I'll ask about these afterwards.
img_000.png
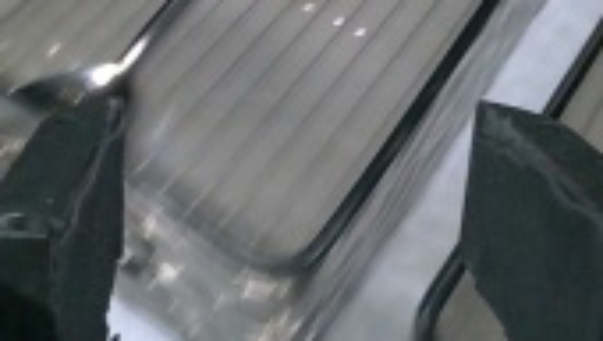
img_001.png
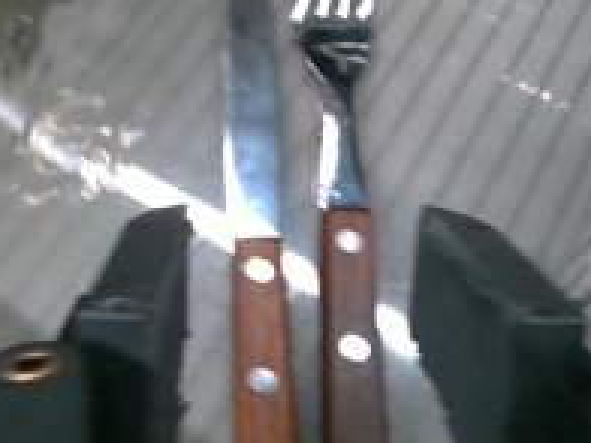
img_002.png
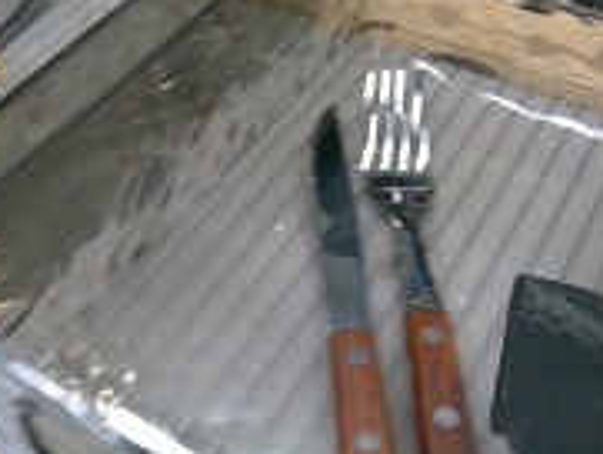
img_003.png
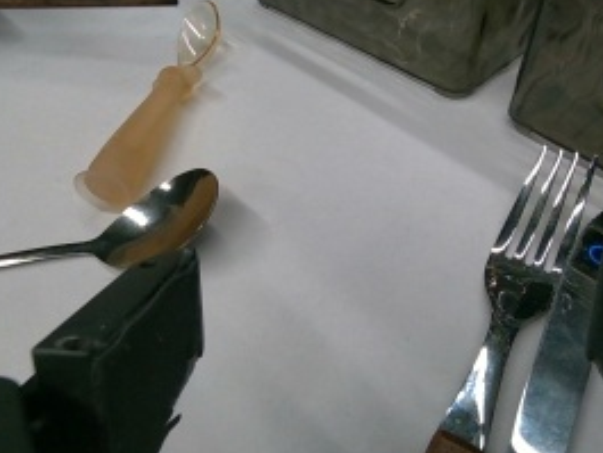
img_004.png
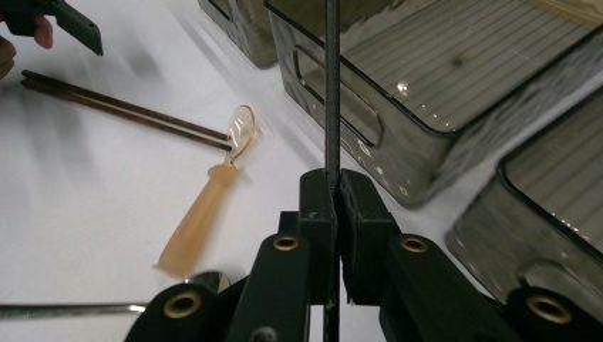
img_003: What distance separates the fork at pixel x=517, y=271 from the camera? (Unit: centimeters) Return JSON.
{"result_cm": 15.2}
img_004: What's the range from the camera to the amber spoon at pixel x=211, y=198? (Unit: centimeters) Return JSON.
{"result_cm": 20.4}
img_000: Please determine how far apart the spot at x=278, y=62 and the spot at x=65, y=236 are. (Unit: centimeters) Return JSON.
{"result_cm": 18.5}
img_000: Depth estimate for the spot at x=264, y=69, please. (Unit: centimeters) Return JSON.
{"result_cm": 25.0}
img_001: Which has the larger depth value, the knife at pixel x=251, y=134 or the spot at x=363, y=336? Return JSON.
{"result": "knife at pixel x=251, y=134"}
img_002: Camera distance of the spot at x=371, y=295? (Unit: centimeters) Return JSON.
{"result_cm": 24.4}
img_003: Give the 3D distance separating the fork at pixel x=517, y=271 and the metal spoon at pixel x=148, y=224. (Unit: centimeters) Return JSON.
{"result_cm": 12.0}
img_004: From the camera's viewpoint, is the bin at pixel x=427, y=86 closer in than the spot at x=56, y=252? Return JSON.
{"result": false}
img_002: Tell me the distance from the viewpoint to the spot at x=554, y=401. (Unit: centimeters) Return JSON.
{"result_cm": 9.1}
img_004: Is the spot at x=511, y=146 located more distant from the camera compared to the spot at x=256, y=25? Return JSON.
{"result": false}
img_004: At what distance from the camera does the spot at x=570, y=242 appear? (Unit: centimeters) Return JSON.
{"result_cm": 10.3}
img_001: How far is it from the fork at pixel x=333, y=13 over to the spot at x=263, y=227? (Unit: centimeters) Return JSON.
{"result_cm": 7.8}
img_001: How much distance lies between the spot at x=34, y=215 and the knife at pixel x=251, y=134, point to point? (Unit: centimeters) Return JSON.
{"result_cm": 6.5}
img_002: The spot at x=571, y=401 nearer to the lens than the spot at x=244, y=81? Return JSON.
{"result": true}
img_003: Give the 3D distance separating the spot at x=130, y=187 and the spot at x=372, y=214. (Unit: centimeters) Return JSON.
{"result_cm": 9.0}
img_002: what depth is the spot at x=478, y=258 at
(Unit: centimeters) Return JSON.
{"result_cm": 25.9}
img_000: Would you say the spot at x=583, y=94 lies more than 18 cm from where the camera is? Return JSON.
{"result": true}
